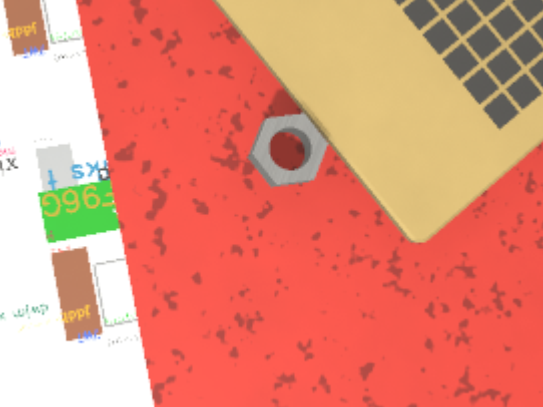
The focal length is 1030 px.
[request] Camera distance of point (13, 193)?
A: 2.134 metres
B: 0.583 metres
C: 1.116 metres
D: 0.305 metres
[reply] B
[request] How far is point (291, 375) away from point (413, 231)?
A: 0.110 metres
B: 0.185 metres
[reply] A
[request] How far is point (13, 315) to point (75, 117)?
A: 0.078 metres
B: 0.118 metres
C: 0.178 metres
[reply] B
[request] In this picture, how far from the camera is point (283, 275)?
A: 0.606 metres
B: 0.417 metres
[reply] A
[request] How far away from the viewer does point (389, 69) sit?
A: 0.611 metres
B: 0.343 metres
[reply] A
[request] So is point (75, 117) further from the camera than 0.2 metres, would you say?
A: No
B: Yes
[reply] B
[request] What's the distance from my viewpoint to point (13, 315)?
A: 0.276 metres
B: 1.215 metres
C: 0.579 metres
[reply] C
